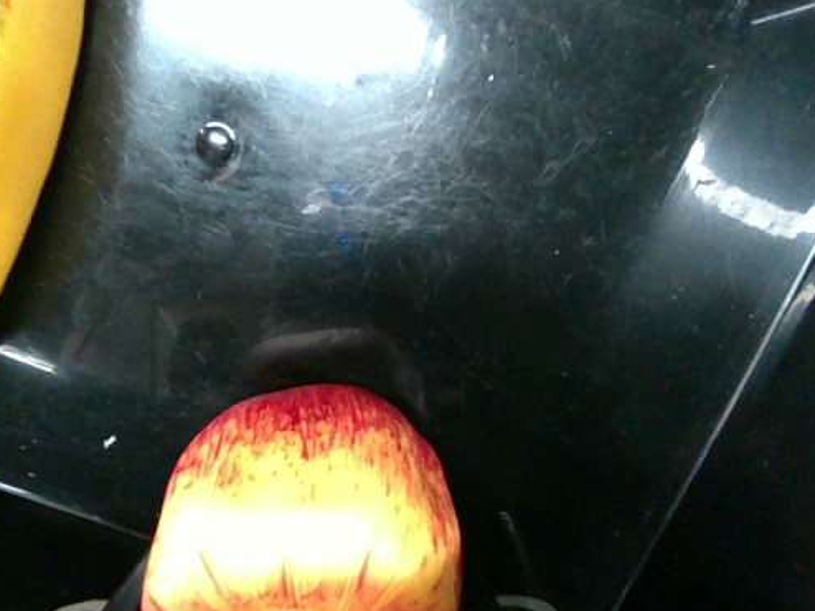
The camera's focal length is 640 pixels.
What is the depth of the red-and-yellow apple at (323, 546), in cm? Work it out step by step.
Actual span ≈ 6.0 cm
Opposite edges: (152, 546), (461, 546)
Span in pixels = 461 - 152 = 309 px
Distance from the camera = focal length * actual span / span in pixels = 640 * 6.0 / 309 = 12.4 cm
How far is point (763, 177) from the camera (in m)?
0.158
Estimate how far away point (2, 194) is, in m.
0.132
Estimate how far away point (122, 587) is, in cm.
12.9
